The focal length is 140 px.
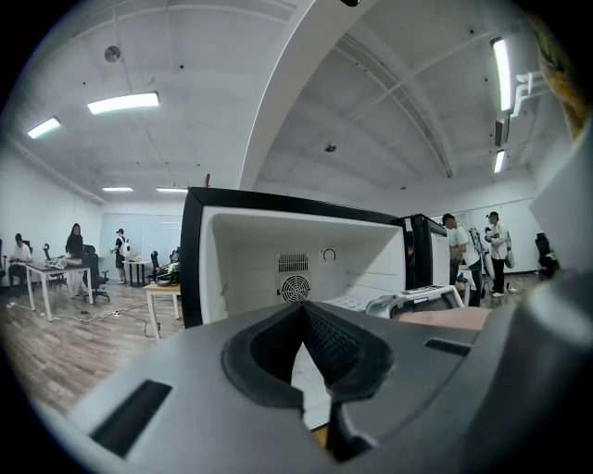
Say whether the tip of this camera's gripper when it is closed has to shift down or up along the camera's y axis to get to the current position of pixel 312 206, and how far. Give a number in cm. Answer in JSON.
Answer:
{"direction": "up", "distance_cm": 9.2}

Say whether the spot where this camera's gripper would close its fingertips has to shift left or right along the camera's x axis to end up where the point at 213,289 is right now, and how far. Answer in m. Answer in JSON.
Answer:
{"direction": "left", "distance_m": 0.109}

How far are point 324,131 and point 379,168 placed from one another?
2078 millimetres

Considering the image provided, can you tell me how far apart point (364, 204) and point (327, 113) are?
13.189 ft

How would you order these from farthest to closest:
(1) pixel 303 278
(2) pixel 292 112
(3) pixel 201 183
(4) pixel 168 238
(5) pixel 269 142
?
(3) pixel 201 183 > (4) pixel 168 238 > (2) pixel 292 112 > (5) pixel 269 142 > (1) pixel 303 278

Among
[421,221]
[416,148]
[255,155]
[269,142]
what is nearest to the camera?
[421,221]

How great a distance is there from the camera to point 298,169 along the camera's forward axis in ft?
11.781

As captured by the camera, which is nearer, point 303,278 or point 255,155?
point 303,278

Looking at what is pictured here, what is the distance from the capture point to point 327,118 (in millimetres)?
2051

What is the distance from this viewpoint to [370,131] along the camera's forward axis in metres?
2.264

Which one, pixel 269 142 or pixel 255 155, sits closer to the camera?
pixel 269 142

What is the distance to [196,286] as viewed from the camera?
0.120 meters

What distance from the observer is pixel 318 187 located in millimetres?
4504

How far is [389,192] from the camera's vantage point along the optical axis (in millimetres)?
4704

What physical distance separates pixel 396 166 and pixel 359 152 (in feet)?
4.432

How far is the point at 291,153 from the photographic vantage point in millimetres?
2983

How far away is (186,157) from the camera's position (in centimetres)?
260.0

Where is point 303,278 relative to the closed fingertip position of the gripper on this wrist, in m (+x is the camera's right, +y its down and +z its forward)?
(0.008, 0.064, 0.265)

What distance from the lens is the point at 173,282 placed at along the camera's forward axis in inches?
48.35

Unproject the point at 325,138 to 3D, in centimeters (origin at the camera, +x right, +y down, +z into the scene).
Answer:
(58.2, -202.8, 254.1)

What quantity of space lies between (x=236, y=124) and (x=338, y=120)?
1.873 meters

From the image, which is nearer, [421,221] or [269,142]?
[421,221]

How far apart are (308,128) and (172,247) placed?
15.330 feet

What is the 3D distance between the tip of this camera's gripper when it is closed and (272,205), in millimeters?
108

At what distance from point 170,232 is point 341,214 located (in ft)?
16.302

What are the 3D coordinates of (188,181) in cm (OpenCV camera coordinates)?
(-337.6, -166.5, 352.9)

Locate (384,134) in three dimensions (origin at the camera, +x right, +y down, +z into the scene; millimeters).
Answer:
(1805, -2115, 2272)
